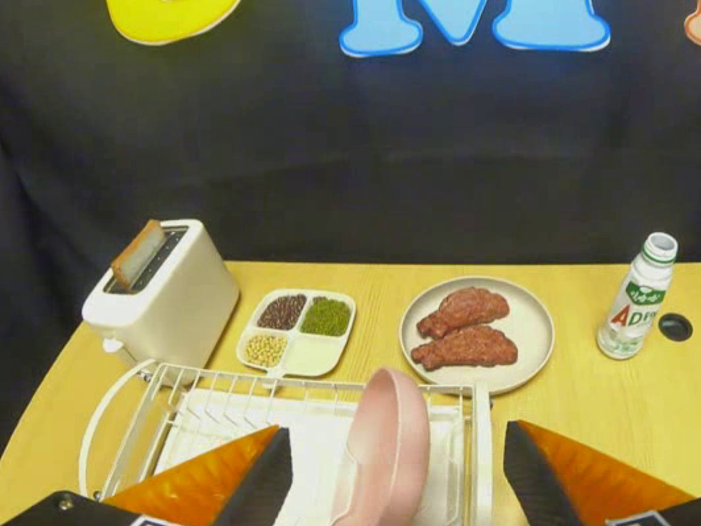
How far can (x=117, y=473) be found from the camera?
378 mm

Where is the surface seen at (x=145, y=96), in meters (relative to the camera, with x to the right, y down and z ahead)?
(-0.349, -0.310, 0.611)

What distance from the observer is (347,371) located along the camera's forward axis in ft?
1.78

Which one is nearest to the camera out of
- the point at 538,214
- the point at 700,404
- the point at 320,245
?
the point at 700,404

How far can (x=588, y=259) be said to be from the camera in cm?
63.6

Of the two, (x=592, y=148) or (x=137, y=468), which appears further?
(x=592, y=148)

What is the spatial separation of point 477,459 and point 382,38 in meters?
0.55

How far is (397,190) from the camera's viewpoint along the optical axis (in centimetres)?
64.1

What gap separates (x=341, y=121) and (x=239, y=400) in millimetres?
453

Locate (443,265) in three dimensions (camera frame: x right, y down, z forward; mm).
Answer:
(151, 5, 695)

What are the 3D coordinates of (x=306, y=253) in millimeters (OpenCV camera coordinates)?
(-79, -19, 769)

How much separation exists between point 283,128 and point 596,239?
0.52 m

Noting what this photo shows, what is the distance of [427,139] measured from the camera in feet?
1.87

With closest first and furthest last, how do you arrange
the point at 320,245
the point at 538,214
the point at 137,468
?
the point at 137,468 < the point at 538,214 < the point at 320,245

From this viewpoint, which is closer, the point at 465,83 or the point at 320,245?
the point at 465,83

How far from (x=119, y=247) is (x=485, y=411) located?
33.84 inches

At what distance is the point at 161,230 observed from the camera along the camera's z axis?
59.8 cm

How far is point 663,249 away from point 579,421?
241mm

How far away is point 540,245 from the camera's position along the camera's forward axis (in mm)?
642

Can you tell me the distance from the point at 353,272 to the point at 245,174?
0.26 metres

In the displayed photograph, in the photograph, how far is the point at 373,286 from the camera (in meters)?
0.68

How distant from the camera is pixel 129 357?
1.638 ft

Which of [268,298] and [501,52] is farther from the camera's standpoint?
[268,298]
